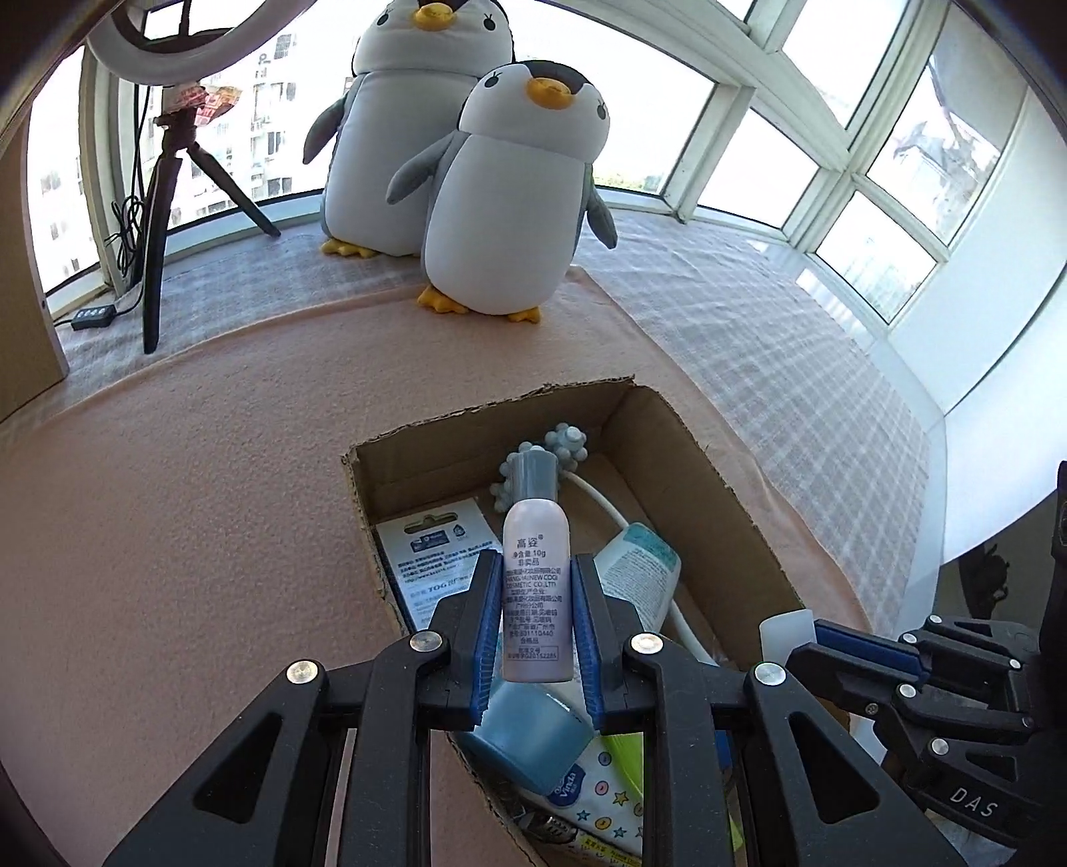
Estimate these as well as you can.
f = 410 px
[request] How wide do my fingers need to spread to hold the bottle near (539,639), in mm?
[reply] about 18 mm
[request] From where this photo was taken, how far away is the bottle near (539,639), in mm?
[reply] about 103 mm
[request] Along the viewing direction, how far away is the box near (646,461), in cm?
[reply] about 24.3 cm
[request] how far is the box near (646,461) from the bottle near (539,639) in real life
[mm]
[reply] about 162 mm
